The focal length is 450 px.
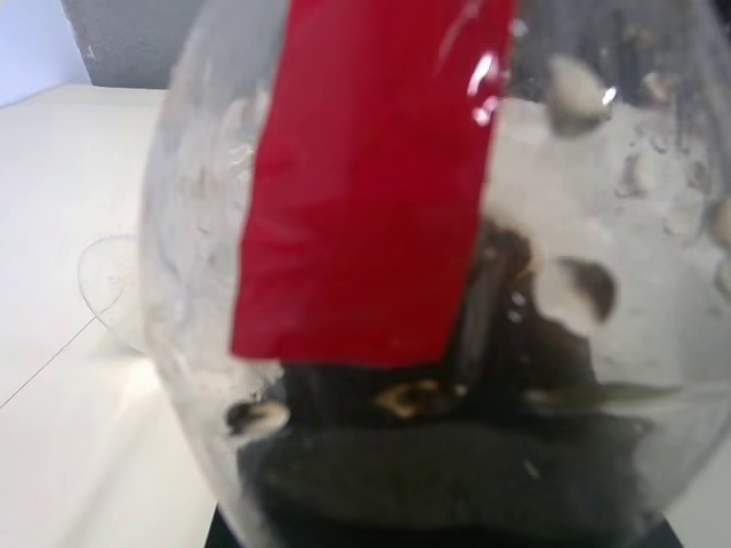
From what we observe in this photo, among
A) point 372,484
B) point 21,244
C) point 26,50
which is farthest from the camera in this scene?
point 26,50

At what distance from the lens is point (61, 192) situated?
39.9 cm

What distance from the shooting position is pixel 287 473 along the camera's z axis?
0.278ft

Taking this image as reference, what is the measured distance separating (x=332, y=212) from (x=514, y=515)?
0.08m

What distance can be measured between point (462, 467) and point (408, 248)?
52mm

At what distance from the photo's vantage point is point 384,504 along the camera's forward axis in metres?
0.08

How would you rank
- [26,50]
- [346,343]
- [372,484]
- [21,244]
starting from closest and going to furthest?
1. [372,484]
2. [346,343]
3. [21,244]
4. [26,50]

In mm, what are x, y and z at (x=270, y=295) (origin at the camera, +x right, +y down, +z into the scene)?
(-24, 5, 114)

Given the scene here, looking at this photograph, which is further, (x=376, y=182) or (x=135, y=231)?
(x=135, y=231)

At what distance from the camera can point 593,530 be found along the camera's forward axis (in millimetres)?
81

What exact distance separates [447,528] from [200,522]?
12.6cm

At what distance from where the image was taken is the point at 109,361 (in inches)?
9.19

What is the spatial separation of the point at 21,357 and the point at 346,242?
22.2 cm

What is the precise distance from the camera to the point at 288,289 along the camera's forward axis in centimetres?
11.3

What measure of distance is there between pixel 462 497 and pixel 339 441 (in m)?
0.02

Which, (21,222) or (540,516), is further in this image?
(21,222)

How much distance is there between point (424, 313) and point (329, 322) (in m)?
0.02

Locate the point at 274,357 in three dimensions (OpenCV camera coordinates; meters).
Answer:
(-0.022, 0.020, 0.110)

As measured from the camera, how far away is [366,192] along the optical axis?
0.12 metres

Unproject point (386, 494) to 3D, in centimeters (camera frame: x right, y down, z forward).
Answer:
(0.4, 3.8, 7.8)

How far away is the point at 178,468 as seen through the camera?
0.18 m

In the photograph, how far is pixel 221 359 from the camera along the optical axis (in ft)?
0.38

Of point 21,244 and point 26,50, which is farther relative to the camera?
point 26,50
